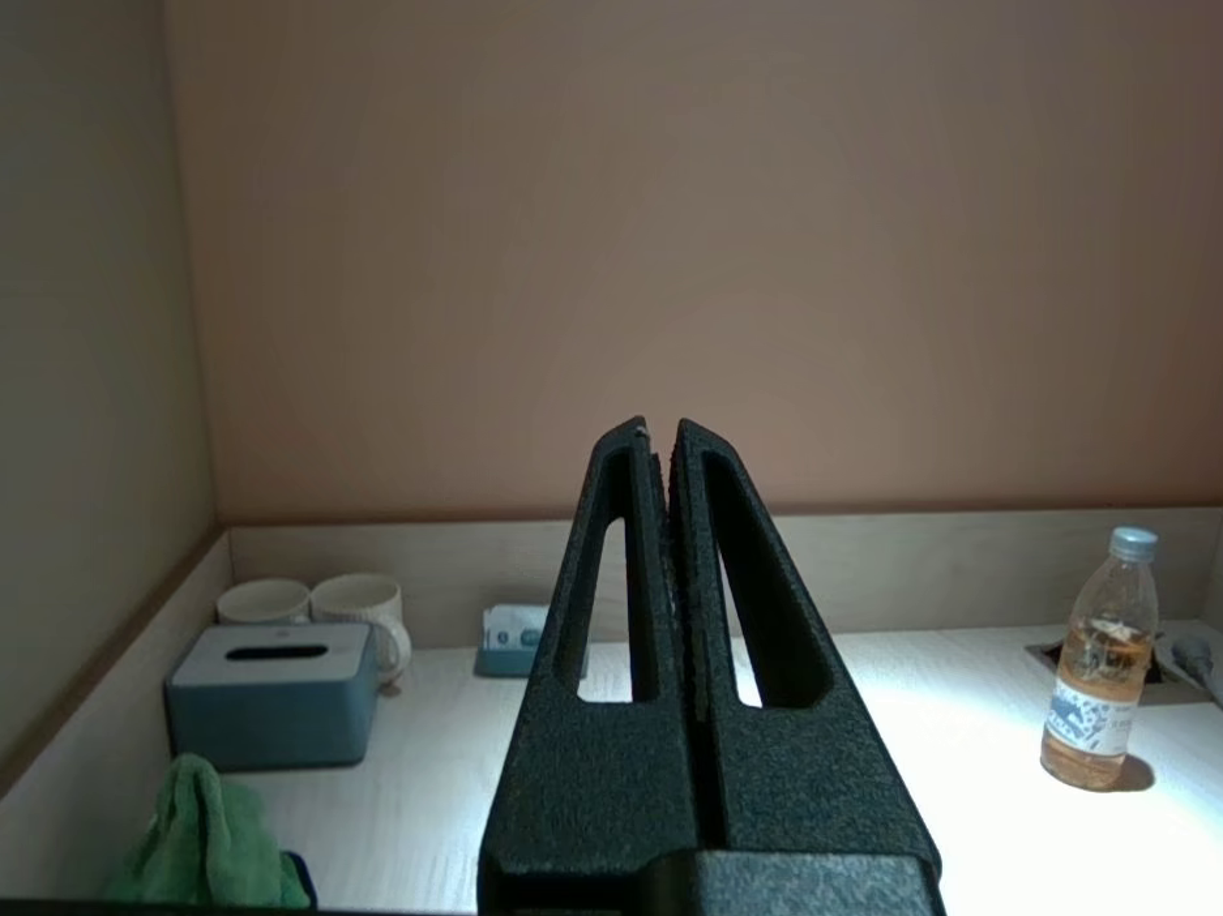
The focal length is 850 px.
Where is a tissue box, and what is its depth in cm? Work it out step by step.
Position in the image: (272, 689)
Edge pixels: (270, 627), (273, 768)
Size in pixels = √((273 - 270)² + (768 - 627)²) = 141 px
Real size ≈ 12.6 cm
Distance from the camera = focal length × real size / size in pixels = 850 × 12.6 / 141 = 76.0 cm
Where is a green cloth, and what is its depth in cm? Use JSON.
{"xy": [208, 859], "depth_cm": 55.9}
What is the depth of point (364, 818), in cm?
68.9
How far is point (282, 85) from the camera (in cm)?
76.9
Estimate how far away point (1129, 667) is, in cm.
71.0
